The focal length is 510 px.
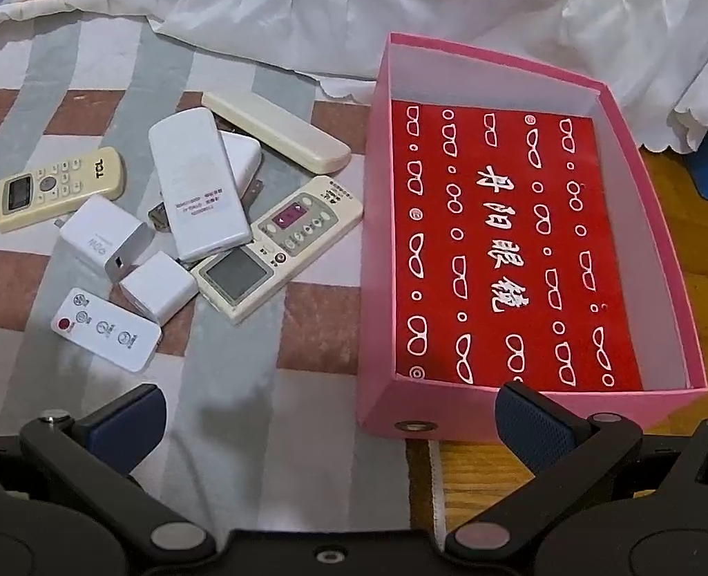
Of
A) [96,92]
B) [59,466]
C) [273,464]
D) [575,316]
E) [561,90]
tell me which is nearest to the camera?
[59,466]

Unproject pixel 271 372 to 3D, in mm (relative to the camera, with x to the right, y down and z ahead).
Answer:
(-56, 57, 344)

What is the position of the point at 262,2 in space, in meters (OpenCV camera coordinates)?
(-0.083, -0.268, 0.426)

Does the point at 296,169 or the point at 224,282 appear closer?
the point at 224,282

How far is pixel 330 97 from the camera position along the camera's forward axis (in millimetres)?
481

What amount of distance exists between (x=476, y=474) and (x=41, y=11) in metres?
0.582

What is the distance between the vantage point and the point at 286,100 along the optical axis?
47.2 cm

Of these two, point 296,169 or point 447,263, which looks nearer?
point 447,263

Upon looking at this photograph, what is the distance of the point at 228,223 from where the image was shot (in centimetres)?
35.6

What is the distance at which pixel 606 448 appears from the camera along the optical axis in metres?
0.079

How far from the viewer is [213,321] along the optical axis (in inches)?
14.07

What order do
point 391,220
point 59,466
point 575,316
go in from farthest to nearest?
point 575,316, point 391,220, point 59,466

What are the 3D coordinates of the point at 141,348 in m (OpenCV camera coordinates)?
(-0.146, 0.043, 0.333)

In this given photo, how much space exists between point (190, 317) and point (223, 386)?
57 mm

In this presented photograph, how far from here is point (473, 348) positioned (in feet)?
1.081

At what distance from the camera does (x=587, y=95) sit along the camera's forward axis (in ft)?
1.321

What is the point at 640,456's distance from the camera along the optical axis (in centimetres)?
8.3

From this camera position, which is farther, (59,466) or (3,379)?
(3,379)

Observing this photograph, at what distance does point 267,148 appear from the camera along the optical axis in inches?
17.36

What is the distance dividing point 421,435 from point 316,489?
0.075 meters

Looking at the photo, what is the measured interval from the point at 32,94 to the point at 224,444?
1.399 ft

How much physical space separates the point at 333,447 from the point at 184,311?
0.143m

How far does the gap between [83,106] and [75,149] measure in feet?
0.201
